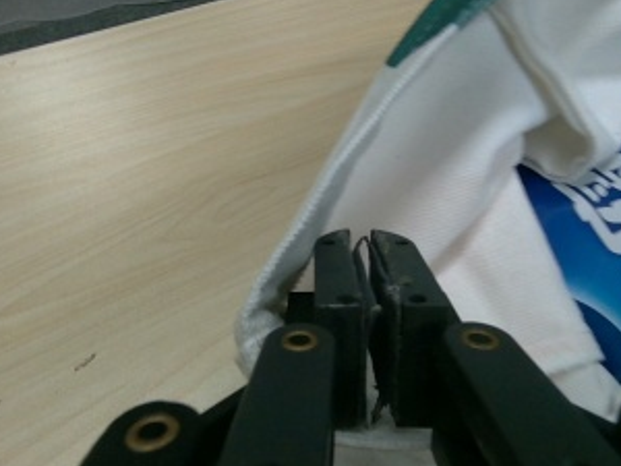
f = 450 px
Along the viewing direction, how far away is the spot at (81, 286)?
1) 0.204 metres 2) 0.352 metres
1)
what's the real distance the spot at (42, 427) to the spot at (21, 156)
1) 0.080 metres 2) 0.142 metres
2)
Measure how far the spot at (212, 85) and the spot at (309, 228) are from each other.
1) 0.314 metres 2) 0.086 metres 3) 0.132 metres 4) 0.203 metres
4)
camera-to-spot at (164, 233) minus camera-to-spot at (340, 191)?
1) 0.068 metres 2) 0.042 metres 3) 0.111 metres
3)
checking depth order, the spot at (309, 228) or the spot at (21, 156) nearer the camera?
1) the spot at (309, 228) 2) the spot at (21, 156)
1)
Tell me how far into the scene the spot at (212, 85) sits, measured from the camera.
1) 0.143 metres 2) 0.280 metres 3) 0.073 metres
2)
